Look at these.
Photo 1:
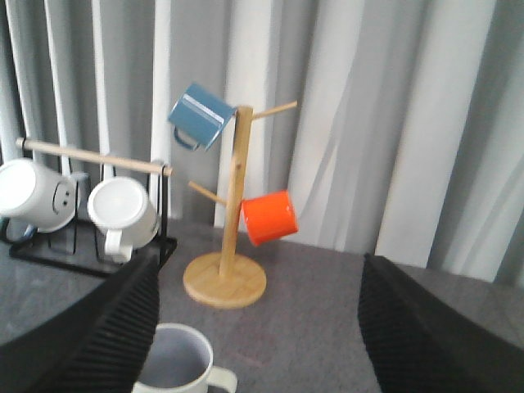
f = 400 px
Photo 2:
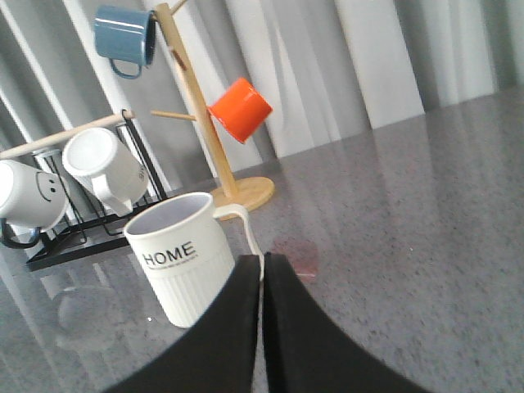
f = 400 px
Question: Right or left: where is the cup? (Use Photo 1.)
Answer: left

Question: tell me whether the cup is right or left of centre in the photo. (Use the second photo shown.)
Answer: left

